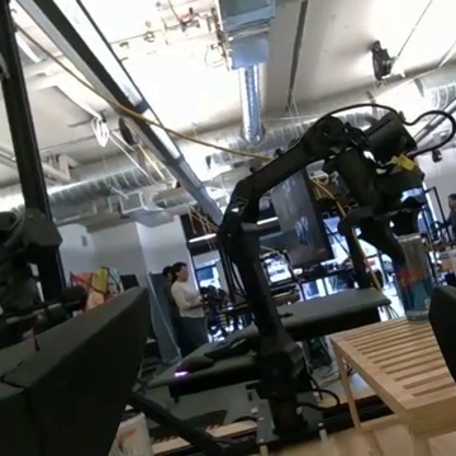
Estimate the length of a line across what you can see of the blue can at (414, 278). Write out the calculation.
Actual span ≈ 5.7 cm
Endpoints: (395, 283), (431, 274)
Span in the image = √((431 − 395)² + (283 − 274)²) = 37 px
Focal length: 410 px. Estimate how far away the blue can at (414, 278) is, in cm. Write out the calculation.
Depth = focal length × actual span ÷ span in the image = 410 × 5.7 ÷ 37 = 63.2 cm
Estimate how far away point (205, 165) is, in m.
5.145
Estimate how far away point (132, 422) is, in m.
0.580
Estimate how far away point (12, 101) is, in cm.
78.6
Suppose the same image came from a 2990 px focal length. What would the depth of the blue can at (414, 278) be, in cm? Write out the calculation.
Depth = focal length × actual span ÷ span in the image = 2990 × 5.7 ÷ 37 = 460.6 cm
